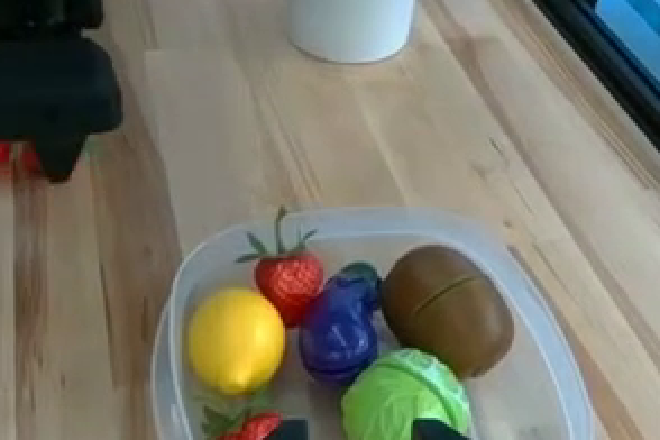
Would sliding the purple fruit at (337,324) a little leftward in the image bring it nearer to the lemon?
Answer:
Yes
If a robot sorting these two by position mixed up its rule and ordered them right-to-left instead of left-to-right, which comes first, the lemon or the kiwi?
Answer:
The kiwi
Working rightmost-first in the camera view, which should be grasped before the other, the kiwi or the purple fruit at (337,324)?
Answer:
The kiwi
